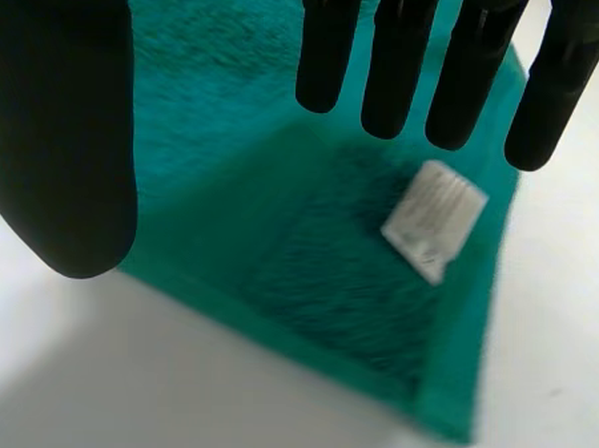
From where the camera stands, is point column 56, row 396 or point column 498, row 423 closer?
Answer: point column 56, row 396
Kindly provide the distance between point column 498, row 423 and point column 165, row 137. Measure in millimetres.
Answer: 128
Find the depth of point column 197, row 88. Measure in millimetres.
Answer: 184
Depth of point column 104, row 313 from the viewer, in millimetres?
Answer: 121
How far away from the viewer does point column 165, row 137 sit, in millimetres?
Answer: 165
What's the z-distance of point column 184, row 95 from the camera, in millimetres?
Answer: 180
how far between point column 56, row 396 and point column 184, row 95
Measure in millimetres.
Answer: 108
How far from point column 197, row 88 is point column 104, row 313, in millimetres?
Answer: 93
